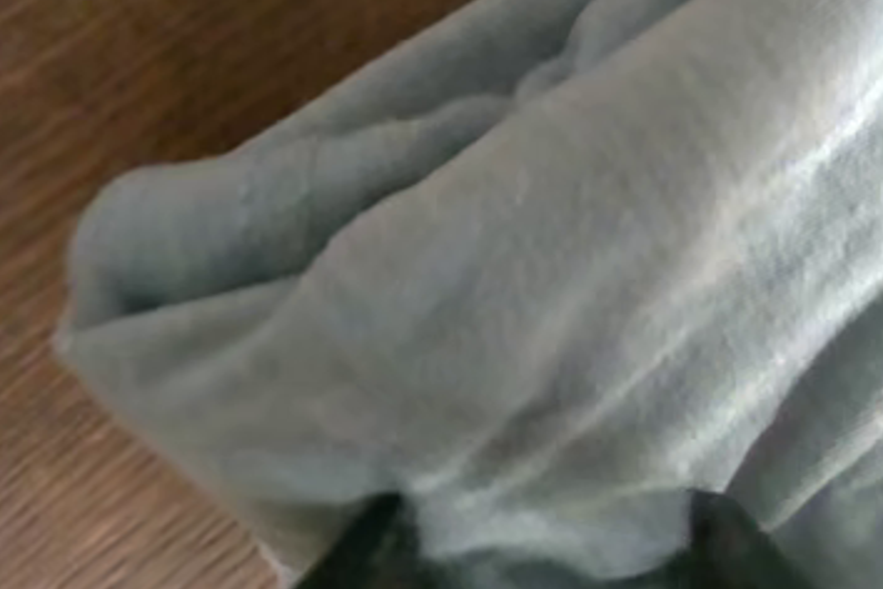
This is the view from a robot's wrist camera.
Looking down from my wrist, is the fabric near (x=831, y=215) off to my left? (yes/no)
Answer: no
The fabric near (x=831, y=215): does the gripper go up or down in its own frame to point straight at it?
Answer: up
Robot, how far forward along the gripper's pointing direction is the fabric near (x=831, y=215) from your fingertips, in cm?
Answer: 1.6 centimeters
